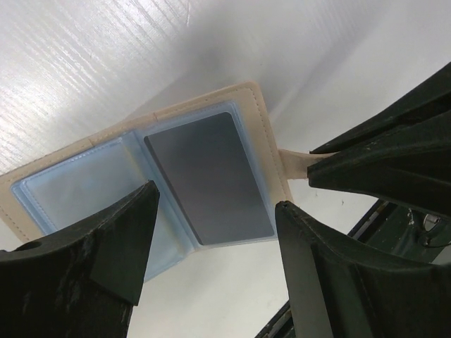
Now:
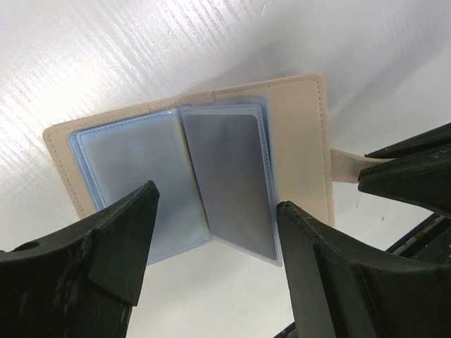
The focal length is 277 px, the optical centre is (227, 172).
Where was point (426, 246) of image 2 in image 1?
[386, 219]
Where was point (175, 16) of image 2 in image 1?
[95, 39]
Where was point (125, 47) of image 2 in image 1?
[45, 79]
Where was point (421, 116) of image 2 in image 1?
[362, 100]
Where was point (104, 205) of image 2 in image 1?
hidden
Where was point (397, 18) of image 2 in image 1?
[324, 11]
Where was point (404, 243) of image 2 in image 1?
[368, 219]
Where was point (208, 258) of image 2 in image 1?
[177, 274]
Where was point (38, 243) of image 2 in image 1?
on the gripper
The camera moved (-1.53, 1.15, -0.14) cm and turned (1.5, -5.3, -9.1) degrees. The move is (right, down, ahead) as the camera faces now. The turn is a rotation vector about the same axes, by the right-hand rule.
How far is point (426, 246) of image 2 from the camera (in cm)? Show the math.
In image 1: (386, 219)
Lens distortion: small
Without the rotation = (386, 219) rotated by (-1.5, 5.3, 9.1) degrees = (412, 258)
Disparity in x = 412 - 426 = -14 px
Pixels from centre = 412 - 227 = 185 px
Depth = (focal length * move right - pixels from centre * move ahead) / disparity = (277 * (-1.53) - 185 * (-0.14)) / (-14) = (-423.81 - (-25.9)) / (-14) = -397.91 / (-14) = 28.4 cm
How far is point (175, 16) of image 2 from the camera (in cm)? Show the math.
In image 1: (95, 39)
Lens distortion: small
Without the rotation = (95, 39) rotated by (-1.5, 5.3, 9.1) degrees = (147, 36)
Disparity in x = 147 - 175 = -28 px
Pixels from centre = 147 - 227 = -80 px
Depth = (focal length * move right - pixels from centre * move ahead) / disparity = (277 * (-1.53) - (-80) * (-0.14)) / (-28) = (-423.81 - 11.2) / (-28) = -435.01 / (-28) = 15.5 cm
